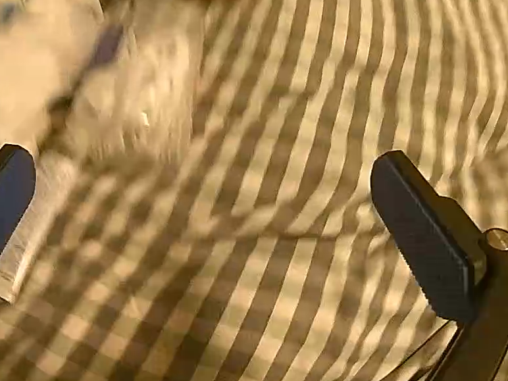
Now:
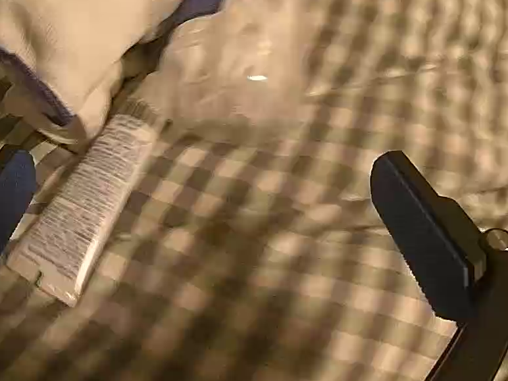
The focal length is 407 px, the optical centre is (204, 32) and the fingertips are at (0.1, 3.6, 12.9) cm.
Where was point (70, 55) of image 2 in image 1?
[1, 111]
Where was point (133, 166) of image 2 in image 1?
[57, 193]
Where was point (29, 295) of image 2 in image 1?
out of view
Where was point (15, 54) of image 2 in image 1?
out of view
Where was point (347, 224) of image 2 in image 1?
[228, 235]
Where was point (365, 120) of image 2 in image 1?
[253, 147]
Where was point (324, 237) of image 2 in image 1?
[211, 246]
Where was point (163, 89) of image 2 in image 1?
[77, 132]
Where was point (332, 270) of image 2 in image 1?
[215, 273]
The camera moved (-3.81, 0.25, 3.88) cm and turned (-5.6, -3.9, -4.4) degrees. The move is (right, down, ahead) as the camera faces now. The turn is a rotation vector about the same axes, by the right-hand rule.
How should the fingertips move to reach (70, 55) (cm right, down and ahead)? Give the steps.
Match in image 1: (1, 111)
Lens distortion: too large to triangulate
Depth by eye ≈ 14.1 cm
Right of the camera ≈ -4.8 cm
Down from the camera ≈ 0.8 cm
From the fingertips = (right, down, depth) − fingertips = (-4.8, 0.8, 14.1) − (0.1, 3.6, 12.9) = (-4.9, -2.8, 1.2) cm
Between the fingers? no
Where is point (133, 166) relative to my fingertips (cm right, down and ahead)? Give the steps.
Match in image 1: (57, 193)
Lens distortion: too large to triangulate
Depth by eye ≈ 16.9 cm
Right of the camera ≈ -3.1 cm
Down from the camera ≈ 5.8 cm
From the fingertips = (right, down, depth) − fingertips = (-3.1, 5.8, 16.9) − (0.1, 3.6, 12.9) = (-3.2, 2.2, 4.0) cm
Between the fingers? no
